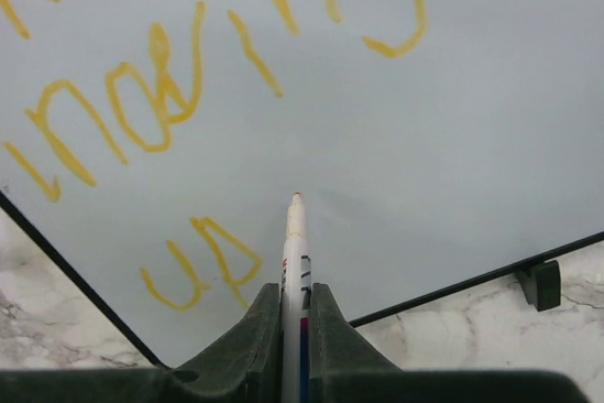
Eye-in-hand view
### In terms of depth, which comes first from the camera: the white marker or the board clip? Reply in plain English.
Should be the white marker.

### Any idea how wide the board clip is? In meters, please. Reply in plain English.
0.021 meters

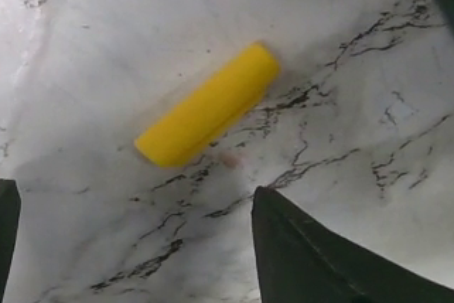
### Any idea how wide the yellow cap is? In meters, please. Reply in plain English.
0.014 meters

